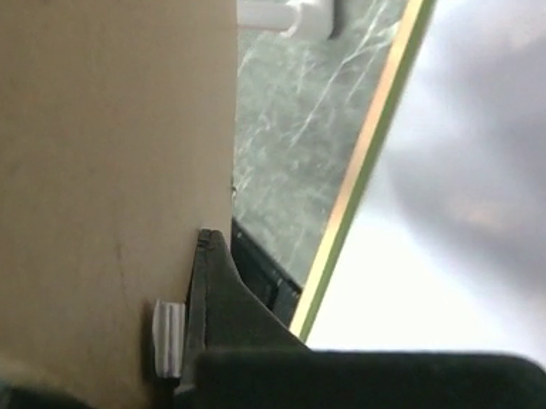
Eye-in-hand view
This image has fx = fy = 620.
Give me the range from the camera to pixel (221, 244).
About 12.7 centimetres
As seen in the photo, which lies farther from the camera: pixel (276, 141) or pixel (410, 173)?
Pixel (276, 141)
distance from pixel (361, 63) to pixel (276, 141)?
About 14.0 centimetres
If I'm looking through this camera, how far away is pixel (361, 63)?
About 55.3 centimetres
